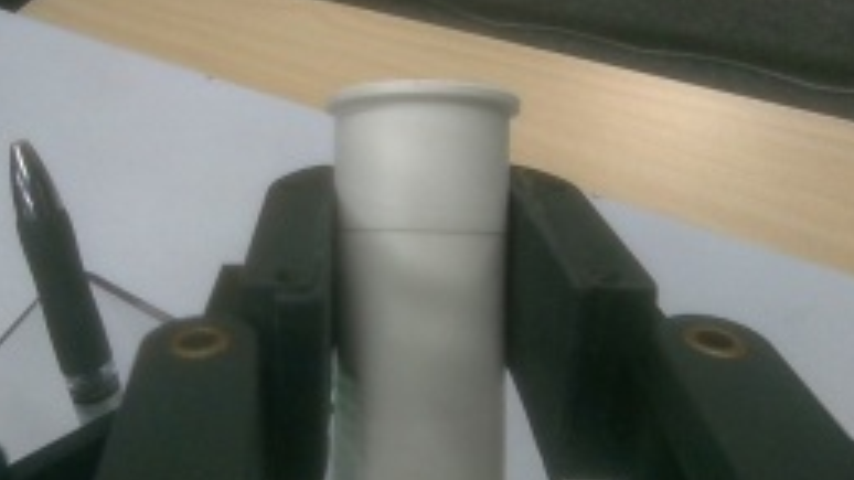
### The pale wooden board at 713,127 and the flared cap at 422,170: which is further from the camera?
the pale wooden board

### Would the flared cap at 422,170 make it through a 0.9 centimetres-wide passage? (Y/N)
N

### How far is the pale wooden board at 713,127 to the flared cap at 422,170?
29.7 centimetres

